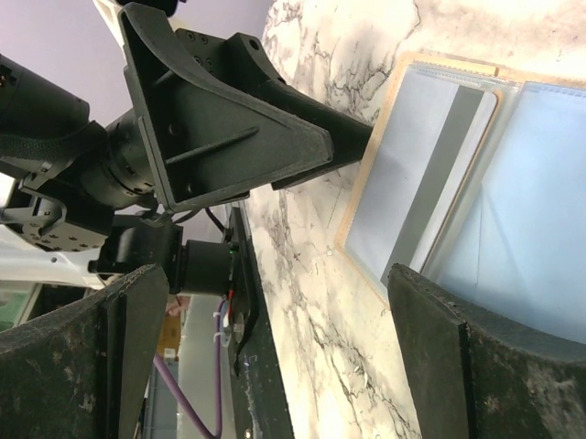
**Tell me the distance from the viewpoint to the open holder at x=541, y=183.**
118 millimeters.

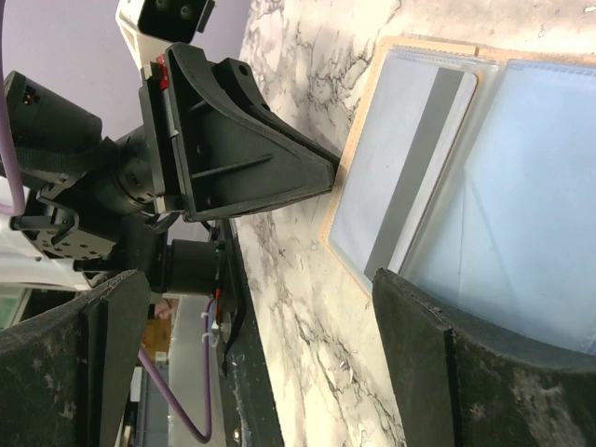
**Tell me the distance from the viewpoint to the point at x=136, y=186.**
267 millimeters.

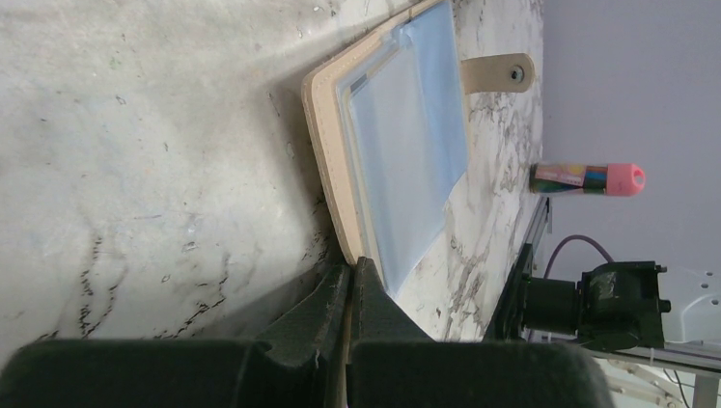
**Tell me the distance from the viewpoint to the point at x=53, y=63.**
71 millimeters.

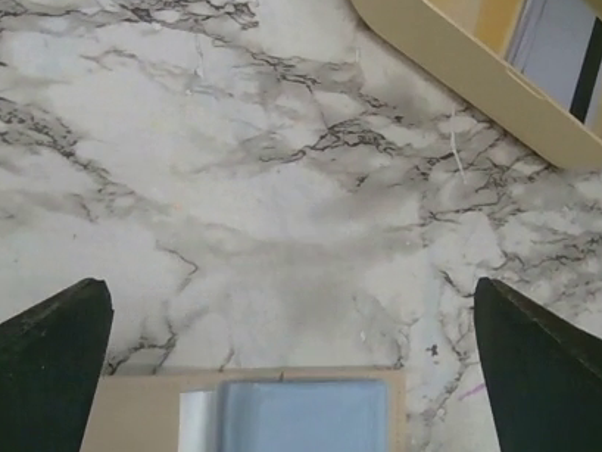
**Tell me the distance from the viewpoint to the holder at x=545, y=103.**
278 millimeters.

